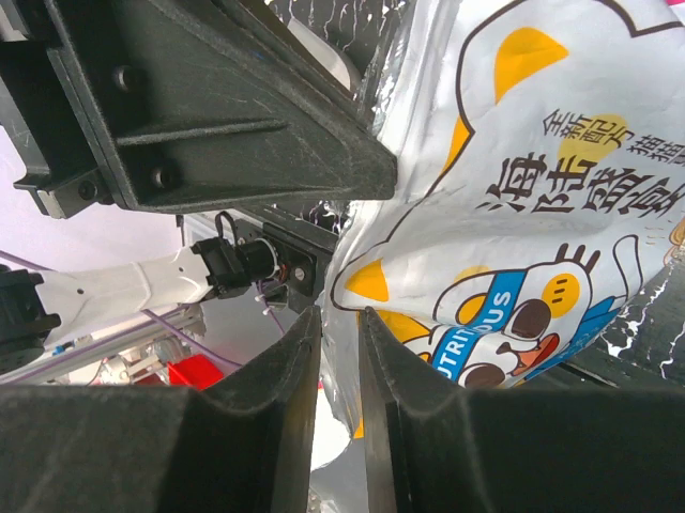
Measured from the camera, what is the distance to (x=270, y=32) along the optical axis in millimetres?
113

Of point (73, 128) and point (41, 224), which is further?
point (41, 224)

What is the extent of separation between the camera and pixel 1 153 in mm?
625

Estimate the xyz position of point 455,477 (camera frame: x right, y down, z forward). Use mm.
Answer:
(10, 19, 36)

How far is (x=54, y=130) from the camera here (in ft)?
0.380

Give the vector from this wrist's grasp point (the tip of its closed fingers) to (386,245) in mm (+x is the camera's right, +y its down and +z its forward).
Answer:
(18, -26, 7)

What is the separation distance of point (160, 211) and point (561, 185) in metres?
0.145

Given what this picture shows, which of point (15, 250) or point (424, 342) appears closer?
point (424, 342)

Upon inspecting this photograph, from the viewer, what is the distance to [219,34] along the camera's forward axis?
10.2 cm

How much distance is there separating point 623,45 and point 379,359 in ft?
0.371

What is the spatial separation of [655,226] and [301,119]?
0.189 meters

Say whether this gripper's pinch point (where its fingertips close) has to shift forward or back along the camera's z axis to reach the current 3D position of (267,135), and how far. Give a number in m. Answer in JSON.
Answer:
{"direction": "back", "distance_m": 0.029}

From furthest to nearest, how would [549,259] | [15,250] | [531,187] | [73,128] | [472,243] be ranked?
1. [15,250]
2. [549,259]
3. [472,243]
4. [531,187]
5. [73,128]

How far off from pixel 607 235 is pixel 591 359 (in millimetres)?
230

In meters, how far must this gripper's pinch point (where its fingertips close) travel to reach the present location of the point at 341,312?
0.017

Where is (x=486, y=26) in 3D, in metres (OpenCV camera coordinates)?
(0.037, -0.060, 0.106)

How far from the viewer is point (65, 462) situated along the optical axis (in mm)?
30

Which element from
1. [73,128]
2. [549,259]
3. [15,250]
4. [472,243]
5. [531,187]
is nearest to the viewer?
[73,128]

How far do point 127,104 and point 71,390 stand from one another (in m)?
0.108

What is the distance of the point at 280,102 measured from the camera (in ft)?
0.371

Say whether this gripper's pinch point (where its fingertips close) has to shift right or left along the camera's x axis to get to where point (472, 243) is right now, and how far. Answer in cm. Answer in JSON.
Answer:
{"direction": "right", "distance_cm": 5.6}

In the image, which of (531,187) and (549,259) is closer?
(531,187)

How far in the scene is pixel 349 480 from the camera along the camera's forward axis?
708 millimetres

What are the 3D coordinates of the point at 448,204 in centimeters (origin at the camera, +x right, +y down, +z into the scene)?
(3.6, -1.9, 14.4)

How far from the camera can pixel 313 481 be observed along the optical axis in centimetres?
79.9

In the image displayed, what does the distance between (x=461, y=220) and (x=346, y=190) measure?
0.055 m

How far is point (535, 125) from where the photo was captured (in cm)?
13.4
